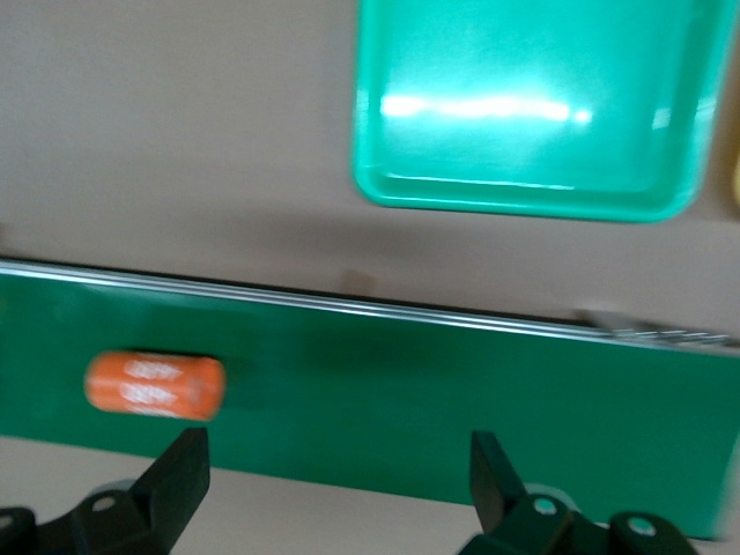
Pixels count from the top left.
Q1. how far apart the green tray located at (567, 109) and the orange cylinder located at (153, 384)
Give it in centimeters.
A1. 37.2 centimeters.

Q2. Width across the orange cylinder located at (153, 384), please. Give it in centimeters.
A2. 4.4 centimeters.

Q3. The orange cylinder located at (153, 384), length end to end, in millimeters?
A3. 104 millimeters.

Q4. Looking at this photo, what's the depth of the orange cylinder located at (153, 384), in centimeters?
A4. 32.7 centimeters.

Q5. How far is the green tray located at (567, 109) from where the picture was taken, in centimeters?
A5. 33.9 centimeters.

